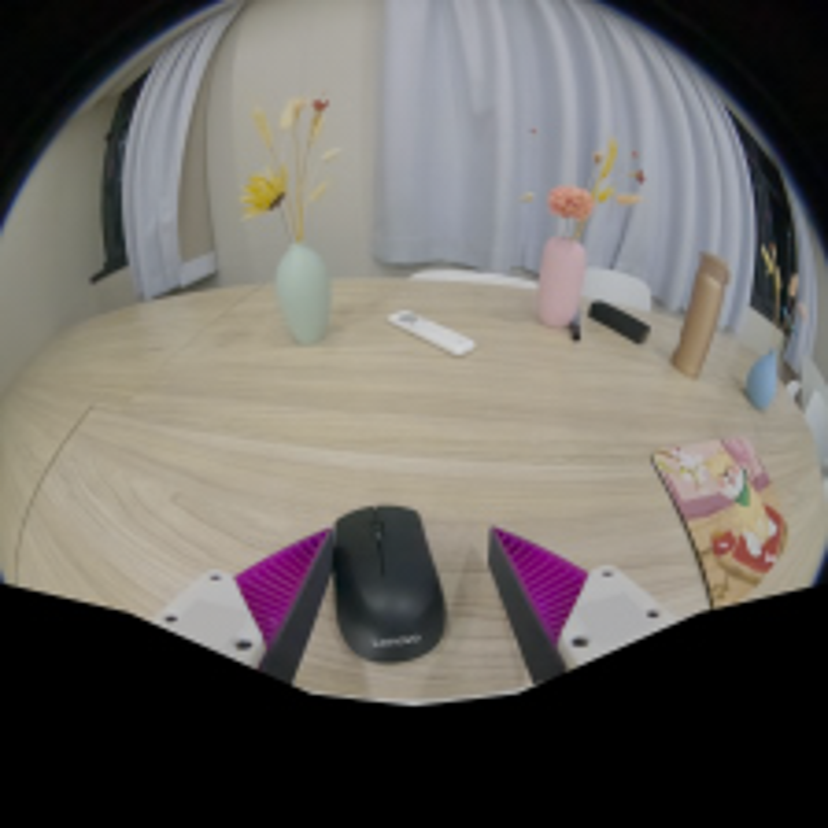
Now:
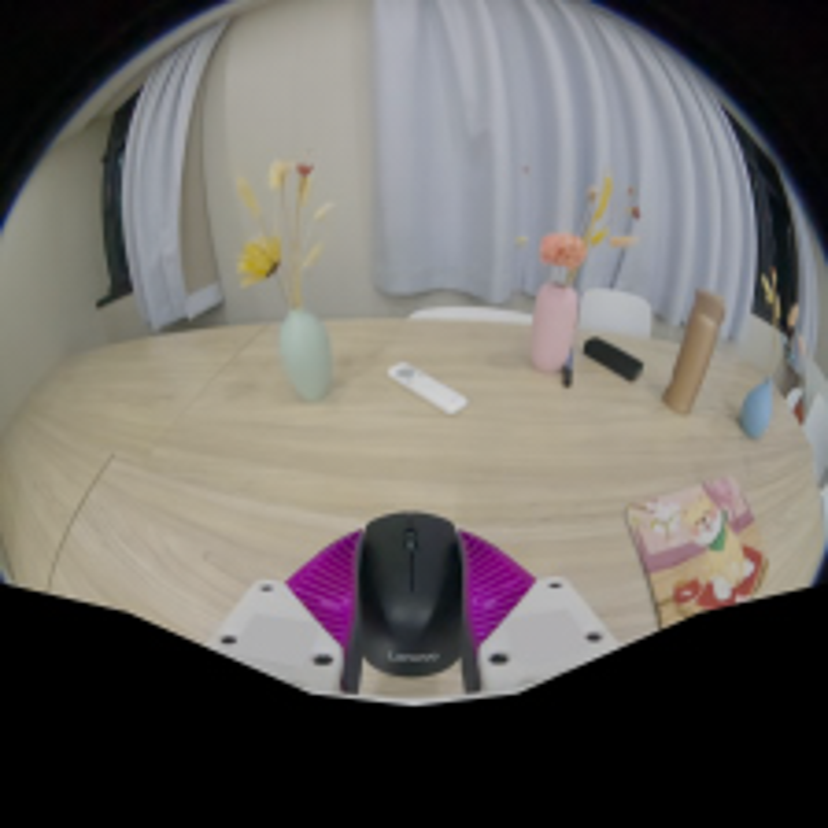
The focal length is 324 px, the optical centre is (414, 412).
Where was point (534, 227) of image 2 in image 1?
[535, 204]
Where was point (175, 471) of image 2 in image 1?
[153, 414]
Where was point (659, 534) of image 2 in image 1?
[689, 481]
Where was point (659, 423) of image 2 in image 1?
[671, 381]
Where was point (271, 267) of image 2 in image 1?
[276, 199]
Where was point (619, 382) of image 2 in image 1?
[627, 343]
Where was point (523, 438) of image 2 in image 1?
[536, 380]
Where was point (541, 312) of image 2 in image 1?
[548, 266]
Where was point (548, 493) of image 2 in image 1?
[570, 433]
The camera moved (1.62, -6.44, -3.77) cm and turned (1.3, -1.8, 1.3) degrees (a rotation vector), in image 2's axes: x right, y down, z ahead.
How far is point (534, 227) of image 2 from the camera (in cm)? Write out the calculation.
Same point in image 1: (535, 204)
Lens distortion: too large to triangulate
Estimated depth ≈ 87.3 cm
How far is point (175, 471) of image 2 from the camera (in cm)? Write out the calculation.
Same point in image 1: (153, 414)
Lens distortion: too large to triangulate
Estimated depth ≈ 34.7 cm
